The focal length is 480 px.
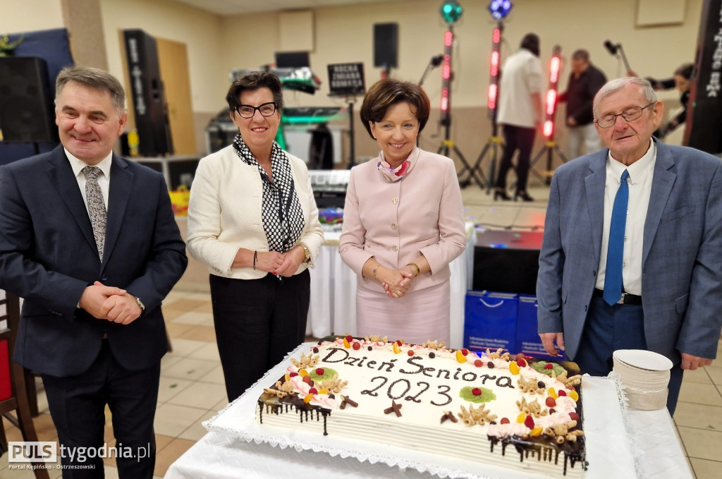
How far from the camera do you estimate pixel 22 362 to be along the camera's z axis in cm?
140

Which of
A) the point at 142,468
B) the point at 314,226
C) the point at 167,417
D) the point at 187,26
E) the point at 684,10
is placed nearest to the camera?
the point at 142,468

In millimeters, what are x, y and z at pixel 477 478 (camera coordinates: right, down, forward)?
(226, 463, 938)

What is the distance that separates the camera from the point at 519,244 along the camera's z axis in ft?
10.1

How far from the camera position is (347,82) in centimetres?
434

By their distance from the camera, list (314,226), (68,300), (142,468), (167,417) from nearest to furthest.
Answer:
(68,300), (142,468), (314,226), (167,417)

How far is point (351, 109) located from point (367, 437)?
3.69 m

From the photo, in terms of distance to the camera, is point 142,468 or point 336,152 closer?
point 142,468

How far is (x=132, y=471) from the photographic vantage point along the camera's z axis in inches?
60.5

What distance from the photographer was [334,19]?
30.7 ft

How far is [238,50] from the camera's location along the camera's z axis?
10.3 m

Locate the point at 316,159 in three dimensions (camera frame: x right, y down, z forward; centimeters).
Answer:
(-52, -93, 562)

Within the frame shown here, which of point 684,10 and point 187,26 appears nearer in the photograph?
point 684,10

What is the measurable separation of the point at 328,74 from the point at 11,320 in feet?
10.4

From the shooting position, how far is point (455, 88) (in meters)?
8.91

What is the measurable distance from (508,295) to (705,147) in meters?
2.28

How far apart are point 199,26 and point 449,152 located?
18.4 ft

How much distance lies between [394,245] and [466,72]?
308 inches

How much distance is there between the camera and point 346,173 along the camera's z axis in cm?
375

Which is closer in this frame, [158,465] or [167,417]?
[158,465]

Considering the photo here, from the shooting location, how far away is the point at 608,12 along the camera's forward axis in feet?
25.9

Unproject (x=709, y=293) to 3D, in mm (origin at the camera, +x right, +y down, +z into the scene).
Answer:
(1041, 162, 1445)

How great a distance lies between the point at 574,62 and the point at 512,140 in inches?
72.5
